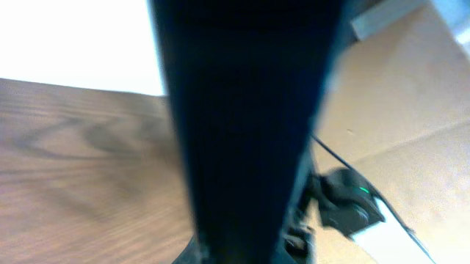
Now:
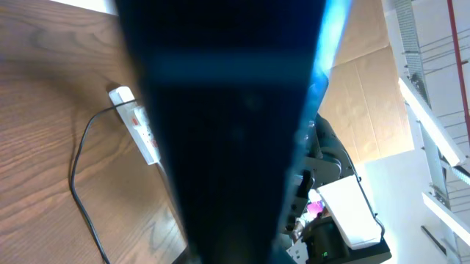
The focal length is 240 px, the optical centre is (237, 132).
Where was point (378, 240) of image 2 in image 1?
out of view
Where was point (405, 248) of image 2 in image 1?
out of view
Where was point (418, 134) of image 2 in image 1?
out of view
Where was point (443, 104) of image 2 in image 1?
out of view
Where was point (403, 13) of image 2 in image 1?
out of view
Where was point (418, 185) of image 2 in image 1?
out of view
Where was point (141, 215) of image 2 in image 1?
out of view
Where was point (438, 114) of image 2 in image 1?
out of view
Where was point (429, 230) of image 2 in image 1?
out of view
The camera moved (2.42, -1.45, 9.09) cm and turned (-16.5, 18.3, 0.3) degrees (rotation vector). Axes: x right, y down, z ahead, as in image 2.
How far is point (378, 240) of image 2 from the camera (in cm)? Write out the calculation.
In image 1: out of view, so can't triangulate
Depth ≈ 36.8 cm
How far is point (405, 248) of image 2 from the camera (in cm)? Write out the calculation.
In image 1: out of view, so can't triangulate
Depth ≈ 386.9 cm
